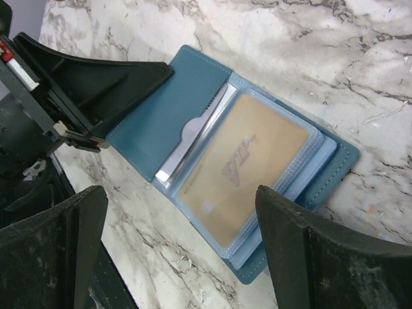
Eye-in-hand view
The spot at pixel (x=169, y=49) or the spot at pixel (x=249, y=239): which one is nearer the camera?
=> Closer: the spot at pixel (x=249, y=239)
Depth estimate for the pale white card at pixel (x=190, y=140), please.
=> Close to 0.203 m.
More than 0.06 m between the camera and the spot at pixel (x=56, y=225)? Write 1 for yes and 0 for no.
=> 1
Tell me the distance from the viewpoint to the spot at pixel (x=84, y=98).
=> It's about 0.214 m away.
Let me know the depth of the yellow credit card at pixel (x=243, y=167).
=> It's about 0.178 m away.
Say the depth of the spot at pixel (x=260, y=88).
=> That's 0.187 m.
please estimate depth for the spot at pixel (x=11, y=74)
=> It's about 0.190 m away.
